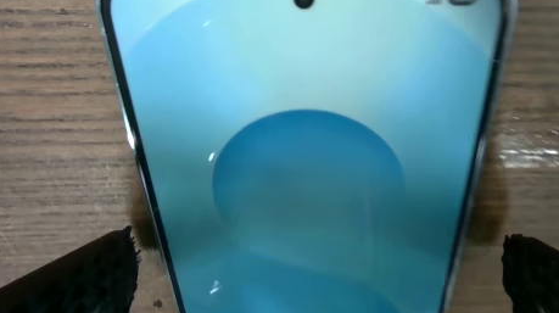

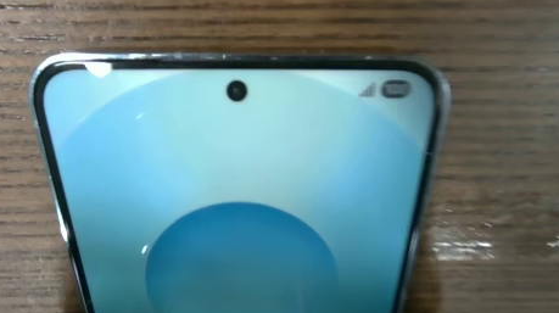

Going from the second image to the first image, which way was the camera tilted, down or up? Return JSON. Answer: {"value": "down"}
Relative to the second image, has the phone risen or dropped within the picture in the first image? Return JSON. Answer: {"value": "risen"}
